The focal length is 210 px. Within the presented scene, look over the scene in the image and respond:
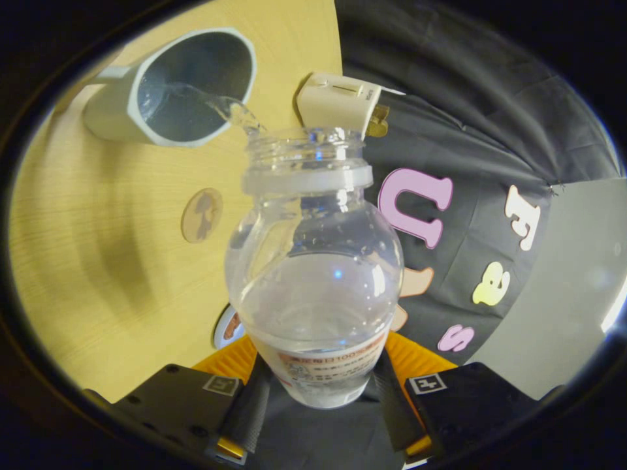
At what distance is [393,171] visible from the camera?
76.2 centimetres

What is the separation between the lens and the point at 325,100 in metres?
0.331

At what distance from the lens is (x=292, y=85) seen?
1.080 feet

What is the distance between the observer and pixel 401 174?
75.9 centimetres

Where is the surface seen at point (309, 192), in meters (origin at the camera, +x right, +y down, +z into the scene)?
(-0.001, -0.015, 0.063)

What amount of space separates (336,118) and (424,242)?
637 mm

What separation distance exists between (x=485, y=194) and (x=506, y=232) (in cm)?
24.9

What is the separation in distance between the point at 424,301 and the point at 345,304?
91.0 centimetres

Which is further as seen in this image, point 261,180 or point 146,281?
point 146,281

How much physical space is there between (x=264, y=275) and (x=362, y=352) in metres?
0.051

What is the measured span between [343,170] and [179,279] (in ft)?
1.061

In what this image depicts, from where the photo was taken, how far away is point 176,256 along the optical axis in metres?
0.255

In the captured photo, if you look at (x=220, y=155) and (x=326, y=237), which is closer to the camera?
(x=326, y=237)

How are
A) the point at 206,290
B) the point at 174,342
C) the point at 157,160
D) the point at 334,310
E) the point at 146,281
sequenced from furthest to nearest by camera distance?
the point at 206,290
the point at 174,342
the point at 146,281
the point at 157,160
the point at 334,310

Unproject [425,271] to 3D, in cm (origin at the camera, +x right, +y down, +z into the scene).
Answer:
(45.5, 16.7, 77.7)

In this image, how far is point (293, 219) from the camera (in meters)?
0.069

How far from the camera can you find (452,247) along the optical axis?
0.758 metres

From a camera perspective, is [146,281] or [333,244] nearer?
[333,244]

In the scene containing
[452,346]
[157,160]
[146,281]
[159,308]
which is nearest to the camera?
[157,160]

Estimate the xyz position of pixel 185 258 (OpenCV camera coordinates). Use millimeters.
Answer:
(-196, 39, 284)

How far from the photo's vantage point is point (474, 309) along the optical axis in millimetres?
768

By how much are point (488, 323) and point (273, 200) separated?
4.282 feet

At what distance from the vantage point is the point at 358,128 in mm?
391
